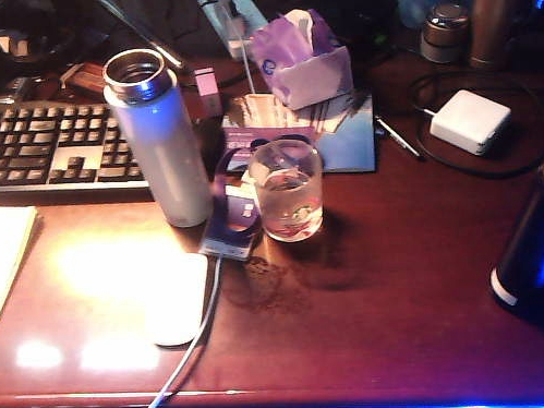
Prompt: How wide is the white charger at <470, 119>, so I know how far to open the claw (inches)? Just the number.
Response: 3.2

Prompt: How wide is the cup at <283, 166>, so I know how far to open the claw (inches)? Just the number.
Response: 2.7

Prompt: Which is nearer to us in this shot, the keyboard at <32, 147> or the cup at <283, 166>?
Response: cup

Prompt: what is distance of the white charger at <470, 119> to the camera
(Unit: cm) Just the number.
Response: 65.1

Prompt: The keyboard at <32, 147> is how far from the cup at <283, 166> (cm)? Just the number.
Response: 35.1

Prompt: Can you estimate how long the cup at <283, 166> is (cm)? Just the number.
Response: 11.5

